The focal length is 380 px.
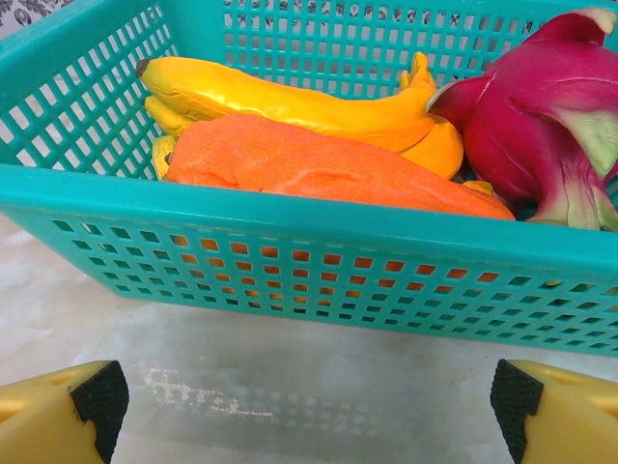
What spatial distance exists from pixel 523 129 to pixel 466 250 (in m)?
0.140

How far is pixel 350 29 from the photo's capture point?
0.952 feet

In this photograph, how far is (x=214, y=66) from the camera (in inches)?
8.18

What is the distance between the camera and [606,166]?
0.155 m

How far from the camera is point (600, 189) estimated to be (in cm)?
18.8

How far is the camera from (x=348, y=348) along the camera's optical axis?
187mm

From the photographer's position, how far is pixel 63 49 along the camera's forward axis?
0.178 m

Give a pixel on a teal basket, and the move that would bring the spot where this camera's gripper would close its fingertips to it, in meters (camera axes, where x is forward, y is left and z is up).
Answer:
[311, 218], offset (0.004, 0.000, 0.040)

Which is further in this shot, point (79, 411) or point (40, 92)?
point (40, 92)

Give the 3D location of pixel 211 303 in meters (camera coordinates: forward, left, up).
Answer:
(0.184, 0.047, -0.032)

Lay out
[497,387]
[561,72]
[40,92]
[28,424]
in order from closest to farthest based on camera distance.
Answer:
[28,424] < [497,387] < [40,92] < [561,72]

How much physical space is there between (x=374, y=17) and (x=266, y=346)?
246 mm

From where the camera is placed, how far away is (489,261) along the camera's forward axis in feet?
0.326

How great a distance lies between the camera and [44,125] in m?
0.166

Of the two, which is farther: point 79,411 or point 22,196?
point 22,196

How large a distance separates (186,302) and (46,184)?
100 millimetres

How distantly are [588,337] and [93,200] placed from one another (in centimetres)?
20.0

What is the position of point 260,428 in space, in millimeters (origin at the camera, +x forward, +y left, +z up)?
(159, 21, -81)
